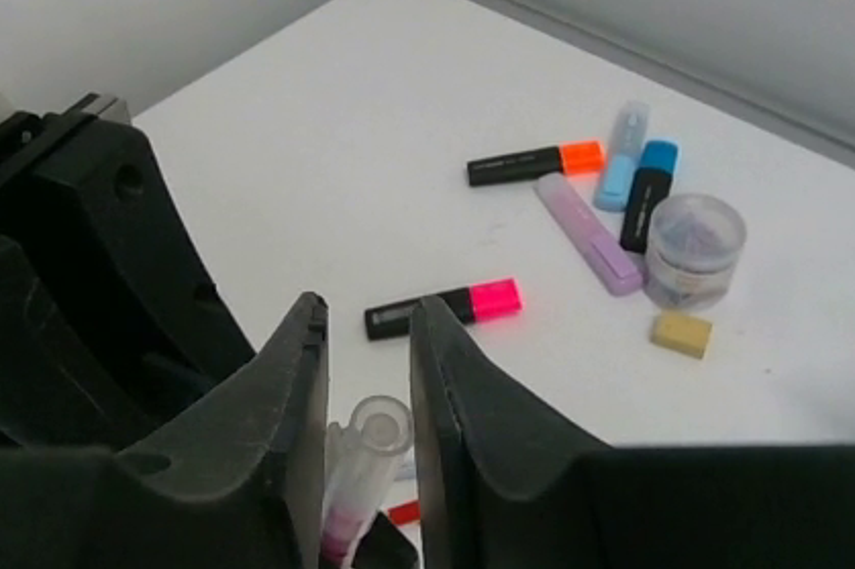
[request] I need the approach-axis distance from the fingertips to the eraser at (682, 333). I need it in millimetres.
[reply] Approximately 187 mm.
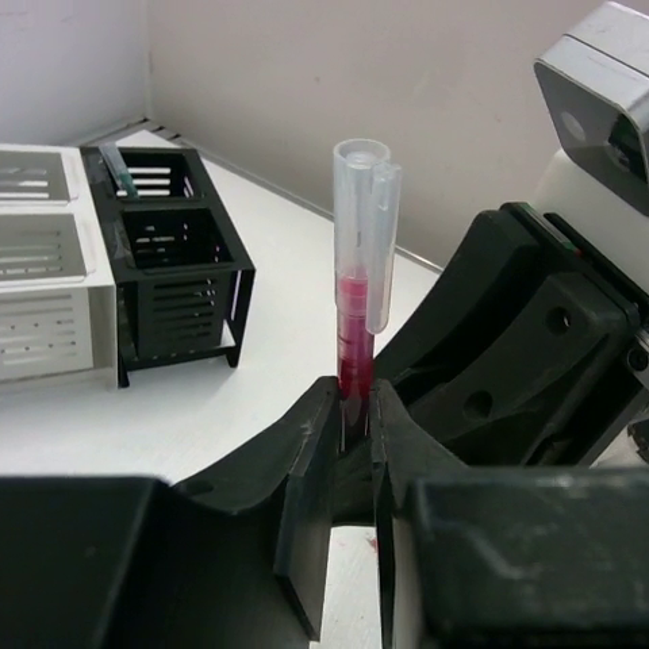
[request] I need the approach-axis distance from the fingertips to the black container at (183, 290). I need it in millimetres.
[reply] Approximately 214 mm.
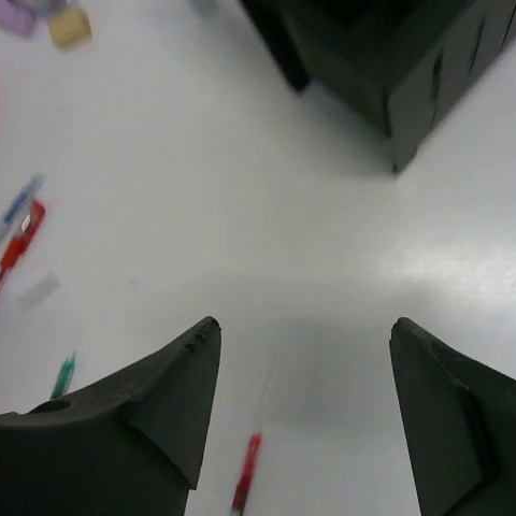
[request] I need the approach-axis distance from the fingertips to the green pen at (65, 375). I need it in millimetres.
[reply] Approximately 81 mm.
